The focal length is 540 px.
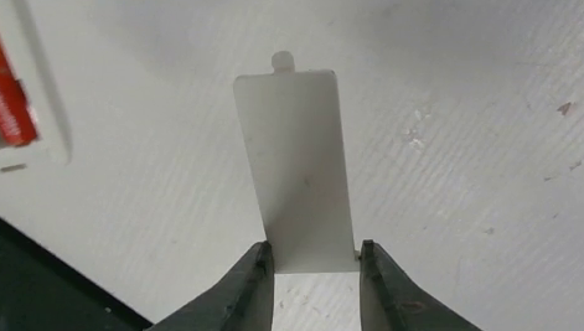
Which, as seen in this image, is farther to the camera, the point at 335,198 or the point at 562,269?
the point at 562,269

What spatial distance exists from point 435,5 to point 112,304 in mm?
266

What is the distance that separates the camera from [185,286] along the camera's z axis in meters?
0.307

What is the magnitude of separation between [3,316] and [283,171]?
0.333 m

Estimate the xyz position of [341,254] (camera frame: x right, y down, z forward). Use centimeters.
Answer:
(1.3, 2.5, 14.7)

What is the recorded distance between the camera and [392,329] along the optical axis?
3.25 inches

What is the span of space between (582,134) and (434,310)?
0.478 feet

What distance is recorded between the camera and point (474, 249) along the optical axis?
235 mm

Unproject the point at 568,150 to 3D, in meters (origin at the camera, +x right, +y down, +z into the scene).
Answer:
(0.109, -0.006, 0.205)

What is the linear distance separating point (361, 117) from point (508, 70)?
6.3 centimetres

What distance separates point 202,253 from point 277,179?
0.557ft

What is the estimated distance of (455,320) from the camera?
8.8 centimetres

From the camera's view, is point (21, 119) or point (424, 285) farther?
point (424, 285)

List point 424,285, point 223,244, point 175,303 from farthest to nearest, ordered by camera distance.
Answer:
point 175,303 > point 223,244 > point 424,285

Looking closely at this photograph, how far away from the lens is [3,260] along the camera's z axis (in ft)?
1.171

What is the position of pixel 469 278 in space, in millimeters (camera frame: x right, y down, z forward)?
(82, 52, 241)

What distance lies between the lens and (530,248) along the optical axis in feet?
0.740

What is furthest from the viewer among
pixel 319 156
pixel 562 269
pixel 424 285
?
pixel 424 285

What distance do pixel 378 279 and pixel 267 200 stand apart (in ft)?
0.140

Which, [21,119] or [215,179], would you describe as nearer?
[21,119]

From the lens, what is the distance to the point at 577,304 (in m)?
0.226

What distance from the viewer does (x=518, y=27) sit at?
0.641 feet

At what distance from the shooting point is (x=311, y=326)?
286 mm
